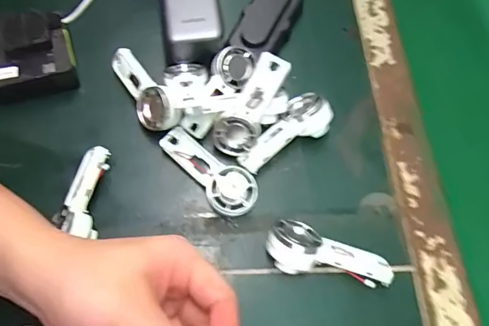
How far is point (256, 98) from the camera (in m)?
0.322
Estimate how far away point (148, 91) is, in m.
0.352
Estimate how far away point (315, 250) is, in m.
0.289
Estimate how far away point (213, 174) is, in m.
0.333
